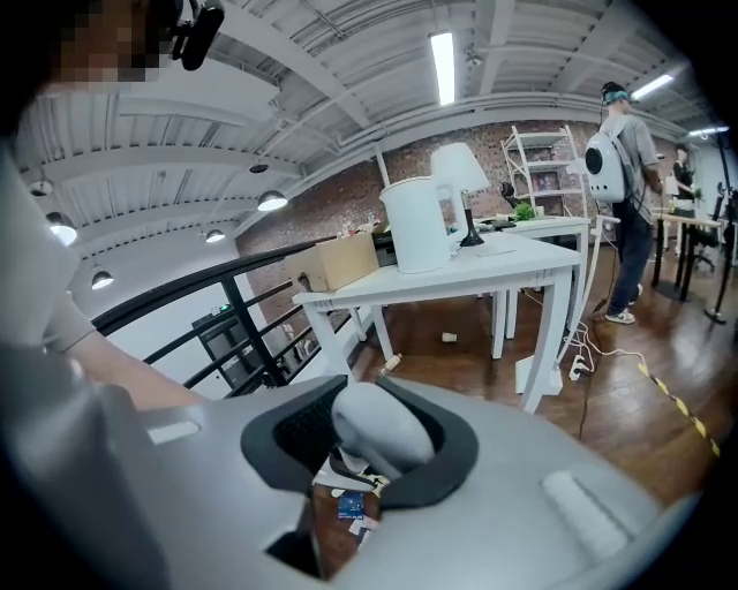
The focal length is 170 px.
(1) Tell me how far into the scene the point at 518,280 sits, measured from the camera. Give it in feet. No need to be exact.
Solution: Approx. 1 foot
(2) How far away does the point at 482,327 sit from the point where this was shot in feet? No need to be exact.
Solution: Approx. 4 feet
(3) What distance separates the point at 249,204 from the camera in feet? No need to be exact.
Solution: Approx. 14 feet
(4) Looking at this photo, what's the depth of the point at 403,335 in feet? No need to be exact.
Solution: Approx. 5 feet
(5) Judging from the image, how far is the point at 263,188 from the point at 518,280 in feet? No need to be exact.
Solution: Approx. 18 feet
(6) the point at 263,188 or the point at 294,161 nearer to camera
Solution: The point at 294,161
